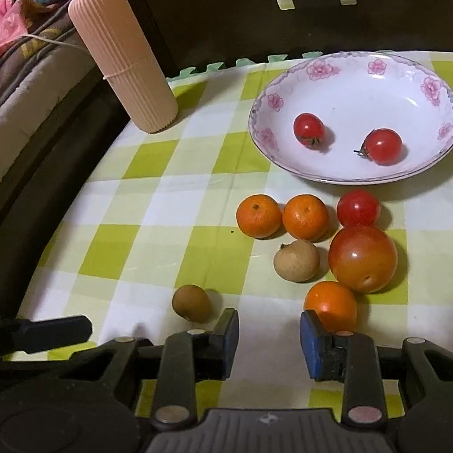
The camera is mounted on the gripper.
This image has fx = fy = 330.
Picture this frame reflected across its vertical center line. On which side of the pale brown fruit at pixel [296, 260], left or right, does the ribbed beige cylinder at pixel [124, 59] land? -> right
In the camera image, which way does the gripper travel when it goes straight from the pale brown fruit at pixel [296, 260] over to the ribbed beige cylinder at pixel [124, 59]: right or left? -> left
